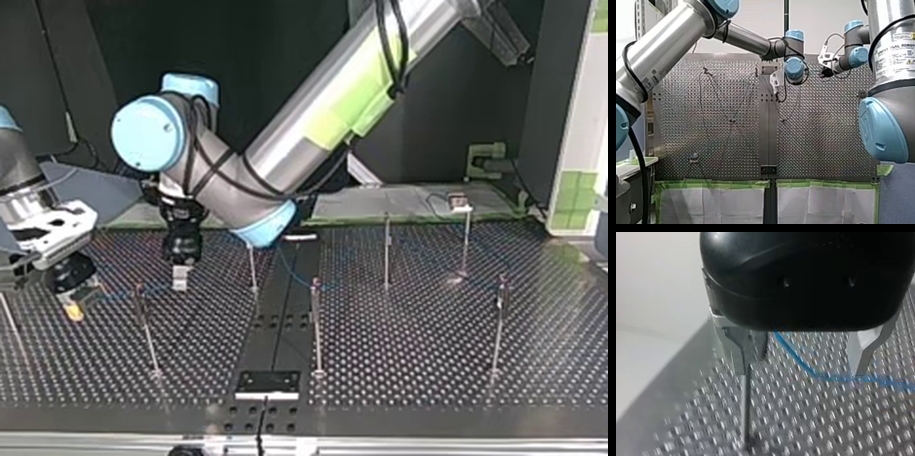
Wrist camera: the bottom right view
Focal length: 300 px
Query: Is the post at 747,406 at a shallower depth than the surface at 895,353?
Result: Yep.
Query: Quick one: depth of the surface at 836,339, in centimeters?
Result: 45.7 centimeters.
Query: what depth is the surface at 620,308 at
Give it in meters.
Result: 1.635 meters.
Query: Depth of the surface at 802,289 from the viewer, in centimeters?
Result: 8.3 centimeters.
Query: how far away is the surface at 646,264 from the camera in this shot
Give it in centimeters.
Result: 143.5 centimeters.
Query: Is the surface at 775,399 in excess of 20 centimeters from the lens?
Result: Yep.
